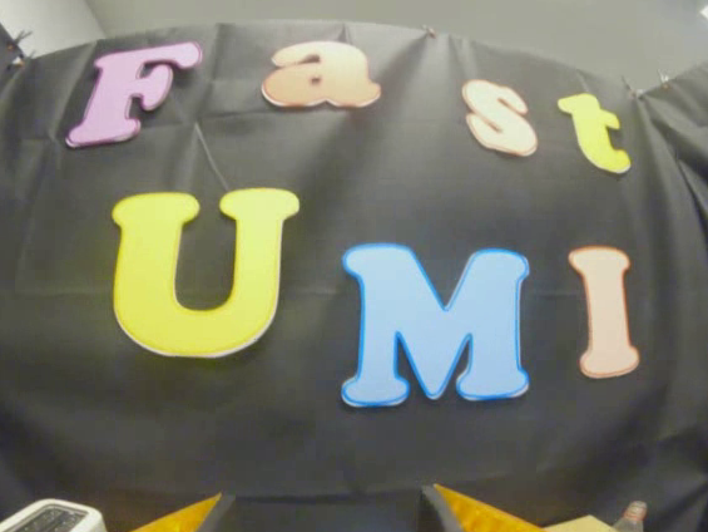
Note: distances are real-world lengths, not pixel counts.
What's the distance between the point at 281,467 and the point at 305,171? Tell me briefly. Roughly 24.2 inches in a straight line.
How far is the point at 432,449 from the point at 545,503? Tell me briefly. Around 12.8 inches, point to point.
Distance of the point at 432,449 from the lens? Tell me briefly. Maybe 25.2 inches.
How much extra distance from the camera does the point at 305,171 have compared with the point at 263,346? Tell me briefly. 3.9 inches behind.
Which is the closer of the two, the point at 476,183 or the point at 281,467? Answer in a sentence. Pretty sure it's the point at 281,467.
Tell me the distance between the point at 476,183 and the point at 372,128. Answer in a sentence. My estimate is 9.5 inches.
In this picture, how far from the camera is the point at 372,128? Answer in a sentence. It's roughly 30.6 inches from the lens.
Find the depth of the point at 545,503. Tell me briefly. About 24.8 inches.
